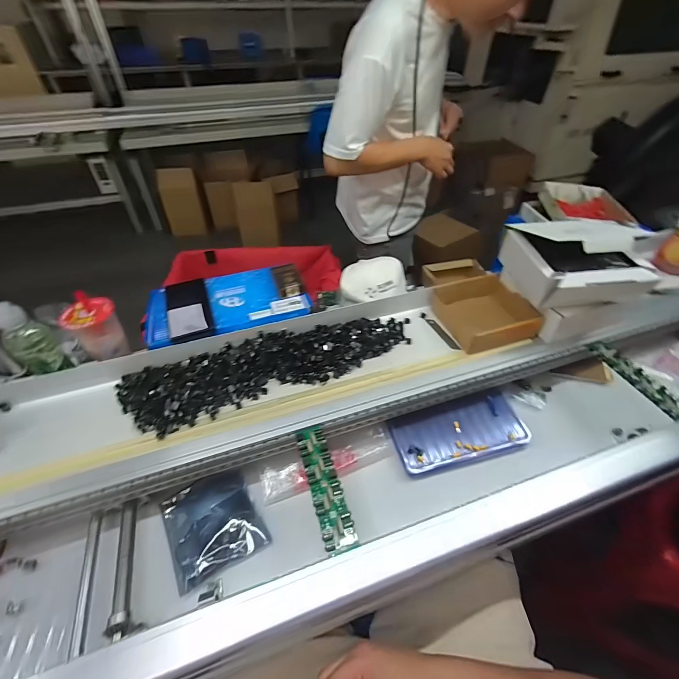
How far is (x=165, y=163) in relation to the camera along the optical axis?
6.946 feet

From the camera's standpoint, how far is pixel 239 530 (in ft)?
1.72

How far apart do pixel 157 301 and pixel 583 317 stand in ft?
2.68

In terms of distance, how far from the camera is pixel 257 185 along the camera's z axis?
201.3 centimetres

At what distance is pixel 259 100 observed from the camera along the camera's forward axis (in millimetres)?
2232

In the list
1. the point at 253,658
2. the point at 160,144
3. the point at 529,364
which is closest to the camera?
the point at 253,658

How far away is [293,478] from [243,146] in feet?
7.35

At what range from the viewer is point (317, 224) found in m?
2.57

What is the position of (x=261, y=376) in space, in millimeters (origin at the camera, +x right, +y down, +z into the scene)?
(-134, 64, 593)

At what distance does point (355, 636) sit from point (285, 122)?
2.52 meters

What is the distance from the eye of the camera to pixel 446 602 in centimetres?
56.5

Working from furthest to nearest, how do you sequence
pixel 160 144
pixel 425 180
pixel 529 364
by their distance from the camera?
pixel 160 144 > pixel 425 180 > pixel 529 364

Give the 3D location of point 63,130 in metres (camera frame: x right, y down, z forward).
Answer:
(-1.424, -1.081, 1.785)

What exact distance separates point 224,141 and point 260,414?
2.17 metres

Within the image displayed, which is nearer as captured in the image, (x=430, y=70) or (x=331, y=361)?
(x=331, y=361)

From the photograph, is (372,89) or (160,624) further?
(372,89)

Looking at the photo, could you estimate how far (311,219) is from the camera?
254.9cm

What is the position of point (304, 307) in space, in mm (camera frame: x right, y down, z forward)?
(-67, -61, 659)

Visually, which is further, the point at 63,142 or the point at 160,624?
the point at 63,142

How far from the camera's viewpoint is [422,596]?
1.880 ft

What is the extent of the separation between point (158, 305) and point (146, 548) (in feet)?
1.35

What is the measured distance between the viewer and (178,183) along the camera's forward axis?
7.166 ft

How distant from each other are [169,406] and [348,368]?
0.30 meters
